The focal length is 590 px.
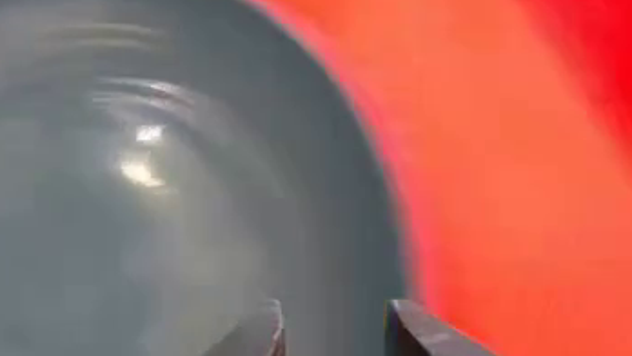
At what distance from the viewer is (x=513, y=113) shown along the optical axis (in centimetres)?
20.0

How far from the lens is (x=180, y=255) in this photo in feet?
0.632

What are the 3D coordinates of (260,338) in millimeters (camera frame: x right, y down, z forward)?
(-8, 23, 84)

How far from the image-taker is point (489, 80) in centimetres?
20.7

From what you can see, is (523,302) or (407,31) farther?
(407,31)

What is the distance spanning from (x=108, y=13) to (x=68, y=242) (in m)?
0.087

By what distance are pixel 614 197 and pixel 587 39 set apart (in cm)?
5.8

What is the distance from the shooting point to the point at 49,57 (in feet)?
0.738

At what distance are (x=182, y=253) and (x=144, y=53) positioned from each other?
7.9 cm

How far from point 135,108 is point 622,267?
0.554ft

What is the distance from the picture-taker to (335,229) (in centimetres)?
19.0

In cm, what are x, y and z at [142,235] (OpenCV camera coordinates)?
(-5.8, 1.9, 19.7)

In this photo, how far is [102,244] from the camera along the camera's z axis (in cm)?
19.8

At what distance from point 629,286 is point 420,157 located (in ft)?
0.239

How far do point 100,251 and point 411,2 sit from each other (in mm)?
143

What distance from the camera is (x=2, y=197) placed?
0.688 ft

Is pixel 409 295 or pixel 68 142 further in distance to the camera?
pixel 68 142

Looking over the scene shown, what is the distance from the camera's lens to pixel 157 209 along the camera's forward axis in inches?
7.90

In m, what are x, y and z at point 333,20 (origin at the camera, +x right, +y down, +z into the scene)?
(0.006, -0.058, 0.229)

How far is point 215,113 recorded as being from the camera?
213 millimetres

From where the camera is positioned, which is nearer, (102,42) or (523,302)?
(523,302)
